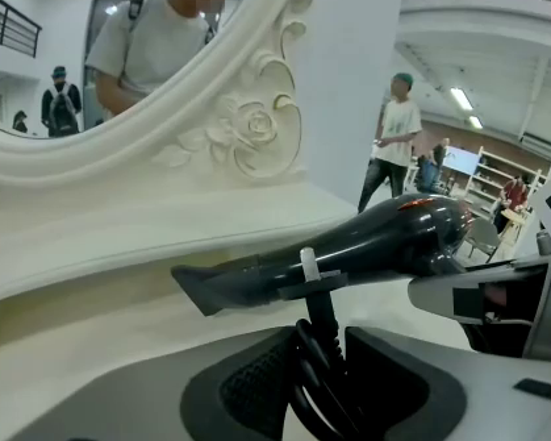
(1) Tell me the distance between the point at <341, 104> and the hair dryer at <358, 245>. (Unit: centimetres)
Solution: 37.0 centimeters
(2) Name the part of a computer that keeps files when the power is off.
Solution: The storage drive, such as an SSD
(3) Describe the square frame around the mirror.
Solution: The mirror's frame is curved, not square.
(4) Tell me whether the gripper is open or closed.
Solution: Slightly open, around the cord
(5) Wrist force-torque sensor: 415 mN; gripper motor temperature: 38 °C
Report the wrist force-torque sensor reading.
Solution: The wrist force-torque sensor reads 415 mN.
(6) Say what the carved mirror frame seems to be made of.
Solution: It looks like painted wood or molded resin with a cream finish.
